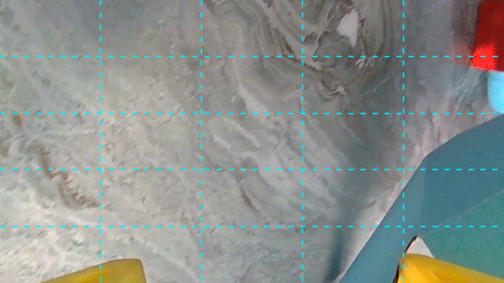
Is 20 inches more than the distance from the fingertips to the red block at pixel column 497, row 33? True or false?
true

